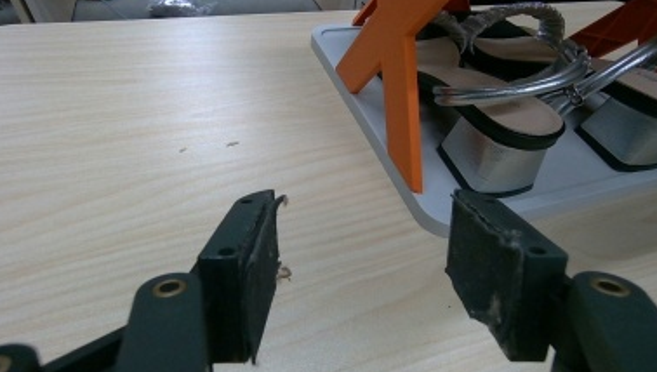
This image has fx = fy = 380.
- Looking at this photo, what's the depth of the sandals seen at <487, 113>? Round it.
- 21 centimetres from the camera.
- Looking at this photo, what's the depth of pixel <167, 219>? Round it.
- 22 centimetres from the camera.
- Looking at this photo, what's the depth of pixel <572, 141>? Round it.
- 28 centimetres from the camera.
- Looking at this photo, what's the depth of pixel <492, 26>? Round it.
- 37 centimetres from the camera.
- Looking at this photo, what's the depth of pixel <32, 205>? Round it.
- 21 centimetres from the camera.
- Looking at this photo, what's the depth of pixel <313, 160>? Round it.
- 26 centimetres from the camera.
